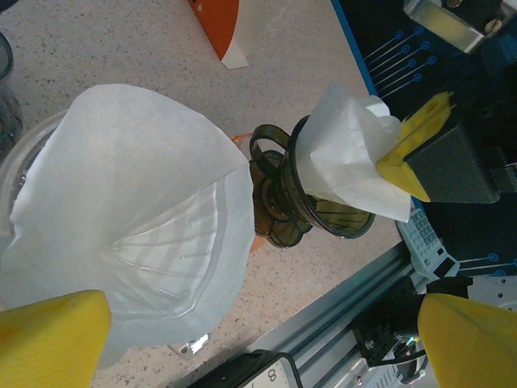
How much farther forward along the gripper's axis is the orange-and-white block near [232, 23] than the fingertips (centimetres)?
Still 39.7 centimetres.
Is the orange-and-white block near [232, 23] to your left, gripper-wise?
Yep.
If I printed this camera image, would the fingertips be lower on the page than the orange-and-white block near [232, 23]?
Yep.
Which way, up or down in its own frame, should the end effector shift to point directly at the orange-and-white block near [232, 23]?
Shift up.
